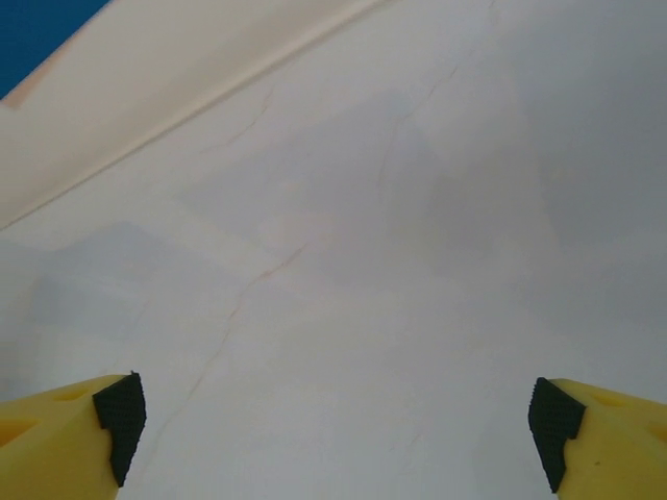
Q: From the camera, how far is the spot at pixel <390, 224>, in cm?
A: 27.4
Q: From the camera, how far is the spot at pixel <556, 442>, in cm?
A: 8.5
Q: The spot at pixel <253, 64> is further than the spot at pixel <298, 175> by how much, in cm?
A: 11.5
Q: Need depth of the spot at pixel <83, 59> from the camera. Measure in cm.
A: 45.3
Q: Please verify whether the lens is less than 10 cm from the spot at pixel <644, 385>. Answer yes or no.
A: no
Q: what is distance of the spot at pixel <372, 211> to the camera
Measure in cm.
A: 28.6
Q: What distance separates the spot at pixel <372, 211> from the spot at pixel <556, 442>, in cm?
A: 21.3
